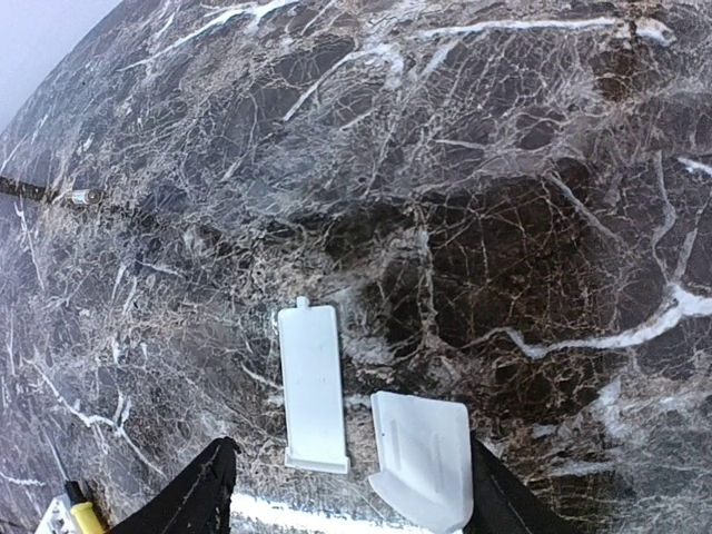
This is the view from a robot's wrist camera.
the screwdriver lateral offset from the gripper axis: left: 18.5cm
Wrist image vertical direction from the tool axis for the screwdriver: down
